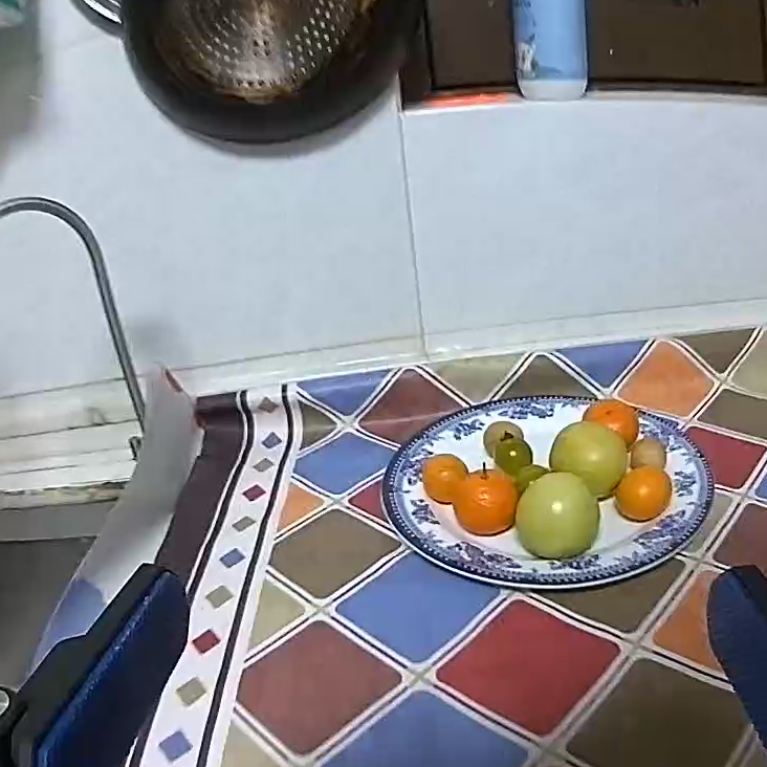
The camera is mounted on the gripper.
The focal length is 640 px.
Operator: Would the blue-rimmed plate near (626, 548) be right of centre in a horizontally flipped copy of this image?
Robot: no
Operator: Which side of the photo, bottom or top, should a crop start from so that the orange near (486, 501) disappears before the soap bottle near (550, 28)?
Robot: bottom
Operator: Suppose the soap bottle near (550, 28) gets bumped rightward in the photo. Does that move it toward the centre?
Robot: no
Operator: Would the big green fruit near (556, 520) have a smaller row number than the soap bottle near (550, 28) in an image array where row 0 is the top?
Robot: no
